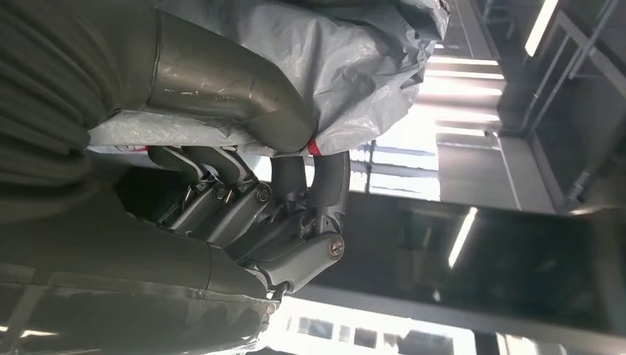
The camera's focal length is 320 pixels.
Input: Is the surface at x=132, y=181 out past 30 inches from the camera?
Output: no
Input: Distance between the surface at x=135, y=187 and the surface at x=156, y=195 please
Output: around 1.6 inches
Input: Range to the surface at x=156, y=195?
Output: around 16.9 inches
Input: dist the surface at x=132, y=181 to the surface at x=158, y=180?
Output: around 1.6 inches
